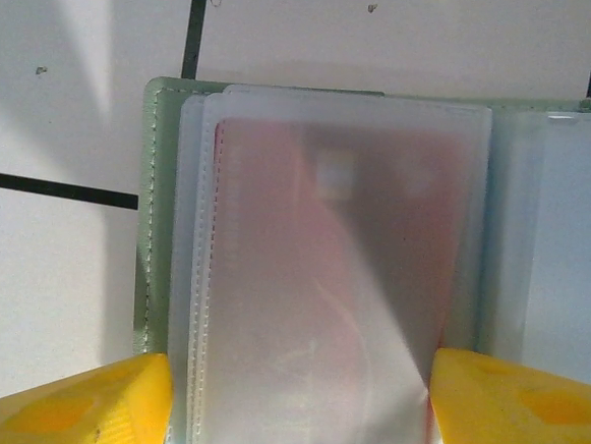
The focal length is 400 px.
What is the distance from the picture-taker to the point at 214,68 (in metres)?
0.10

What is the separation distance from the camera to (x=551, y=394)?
0.07 meters

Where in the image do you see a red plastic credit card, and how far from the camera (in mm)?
[322,282], 89 mm

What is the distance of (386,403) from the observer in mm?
92

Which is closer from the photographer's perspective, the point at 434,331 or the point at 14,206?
the point at 434,331

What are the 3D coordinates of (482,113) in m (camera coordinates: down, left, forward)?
(-0.024, -0.041, 0.089)

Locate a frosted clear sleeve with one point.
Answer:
[463, 150]

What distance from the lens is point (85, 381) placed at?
2.97 inches

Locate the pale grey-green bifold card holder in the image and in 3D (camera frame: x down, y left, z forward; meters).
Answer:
(154, 232), at (0.003, 0.034, 0.096)

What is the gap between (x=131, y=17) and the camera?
0.346ft

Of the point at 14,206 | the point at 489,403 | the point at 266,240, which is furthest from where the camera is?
the point at 14,206

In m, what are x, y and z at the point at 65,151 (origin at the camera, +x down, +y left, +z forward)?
(-0.019, 0.063, 0.108)

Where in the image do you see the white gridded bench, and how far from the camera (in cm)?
(58, 272), 11.0 cm

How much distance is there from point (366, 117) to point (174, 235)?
5.0cm

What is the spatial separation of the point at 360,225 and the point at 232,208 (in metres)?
0.03

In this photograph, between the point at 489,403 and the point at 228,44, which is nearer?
the point at 489,403

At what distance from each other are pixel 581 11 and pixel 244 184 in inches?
3.52

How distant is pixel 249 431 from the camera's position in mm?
94

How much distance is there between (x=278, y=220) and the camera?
0.285 ft

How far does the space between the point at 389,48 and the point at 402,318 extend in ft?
0.21

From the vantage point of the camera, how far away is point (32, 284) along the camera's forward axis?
111mm
